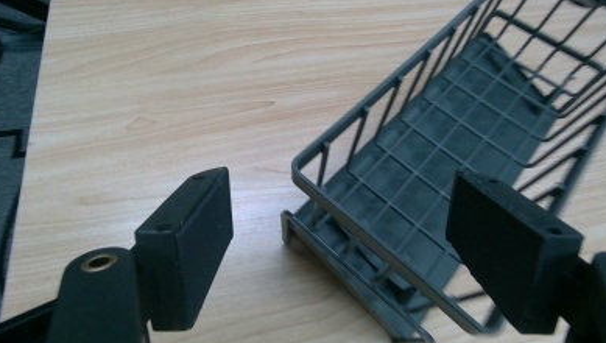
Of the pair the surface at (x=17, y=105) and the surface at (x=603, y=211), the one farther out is the surface at (x=17, y=105).
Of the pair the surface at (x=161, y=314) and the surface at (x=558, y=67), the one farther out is the surface at (x=558, y=67).
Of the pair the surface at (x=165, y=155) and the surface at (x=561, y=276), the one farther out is the surface at (x=165, y=155).
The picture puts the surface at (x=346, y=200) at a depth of 9.0 in.
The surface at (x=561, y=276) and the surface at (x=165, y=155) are 9.4 in apart.
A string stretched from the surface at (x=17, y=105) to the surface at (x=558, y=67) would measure 46.5 in.
